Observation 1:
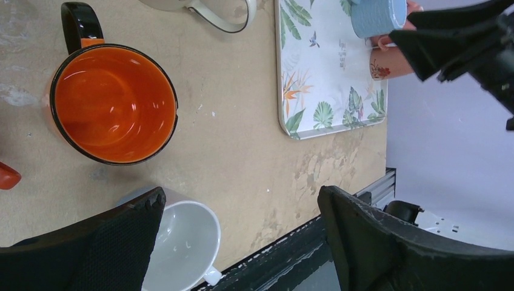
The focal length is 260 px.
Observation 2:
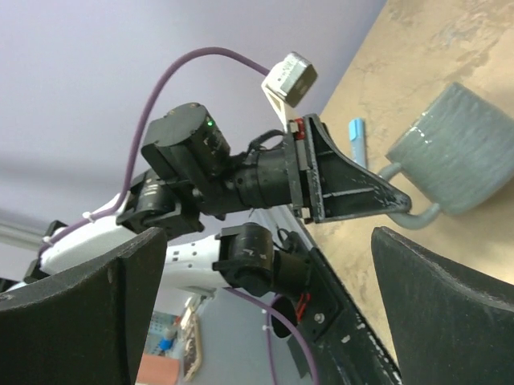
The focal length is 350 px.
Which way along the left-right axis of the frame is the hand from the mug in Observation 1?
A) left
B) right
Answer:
B
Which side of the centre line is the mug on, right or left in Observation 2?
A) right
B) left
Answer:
A
